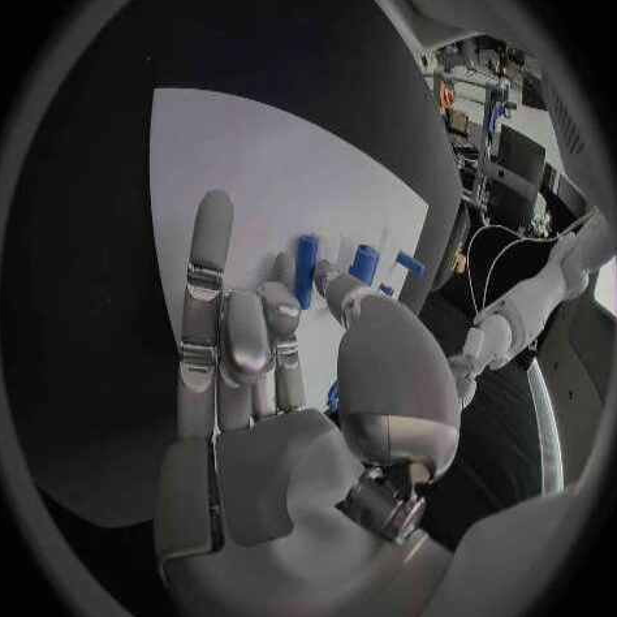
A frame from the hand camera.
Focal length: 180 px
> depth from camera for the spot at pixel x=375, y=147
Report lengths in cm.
Close to 13.5 cm.
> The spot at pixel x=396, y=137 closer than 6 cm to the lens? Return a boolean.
false
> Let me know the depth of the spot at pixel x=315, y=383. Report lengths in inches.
I'd say 10.4 in.
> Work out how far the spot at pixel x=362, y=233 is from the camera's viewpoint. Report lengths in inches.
Roughly 6.7 in from the viewpoint.
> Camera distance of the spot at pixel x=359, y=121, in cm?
Maybe 11.2 cm.
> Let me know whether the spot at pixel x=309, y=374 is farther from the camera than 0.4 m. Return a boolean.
false
